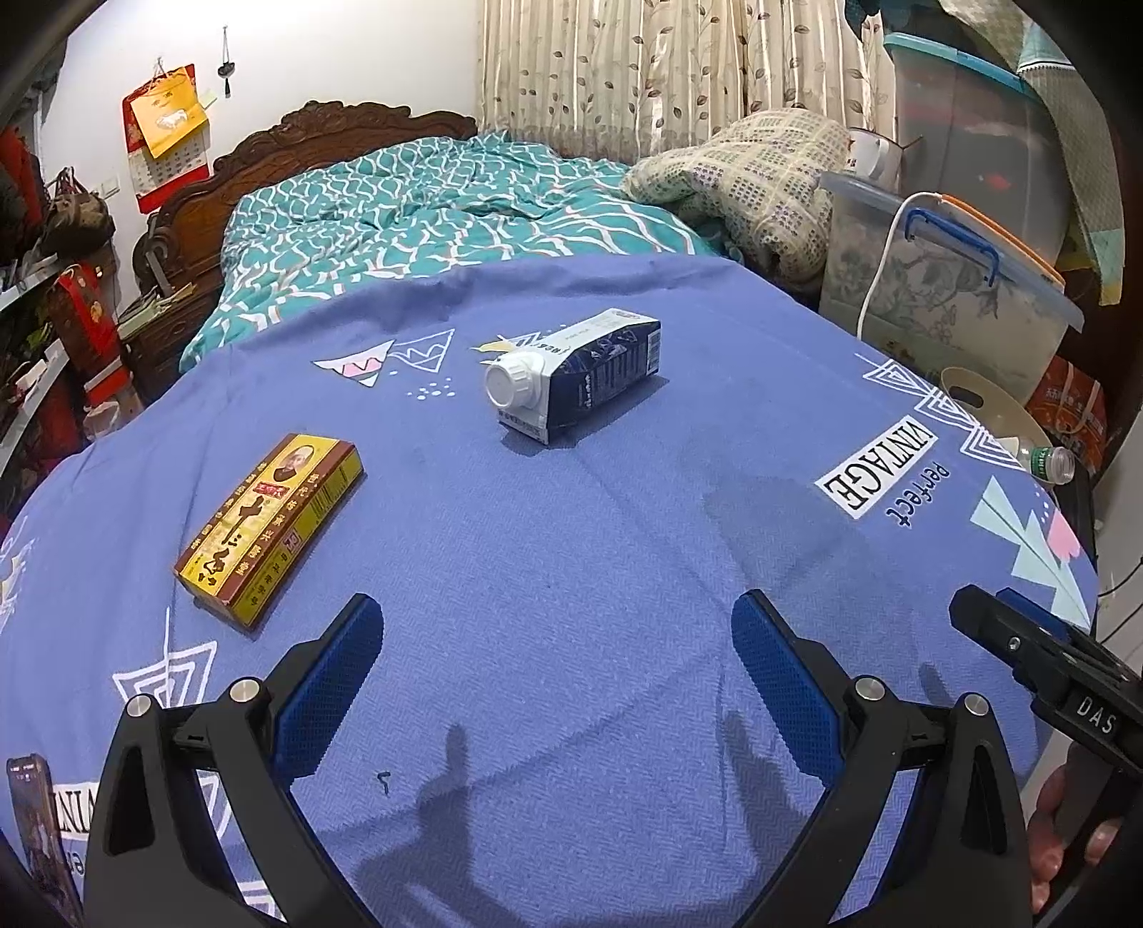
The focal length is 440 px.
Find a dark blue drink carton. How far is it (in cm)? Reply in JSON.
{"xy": [579, 375], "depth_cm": 25.2}
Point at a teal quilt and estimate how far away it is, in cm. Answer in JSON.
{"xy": [443, 200], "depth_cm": 107.6}
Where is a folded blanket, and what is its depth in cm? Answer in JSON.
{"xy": [751, 171], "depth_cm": 55.0}
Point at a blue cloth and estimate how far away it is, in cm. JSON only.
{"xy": [608, 543], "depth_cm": 20.9}
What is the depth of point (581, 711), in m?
0.15
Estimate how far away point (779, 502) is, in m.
0.23
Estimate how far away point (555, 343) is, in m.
0.26
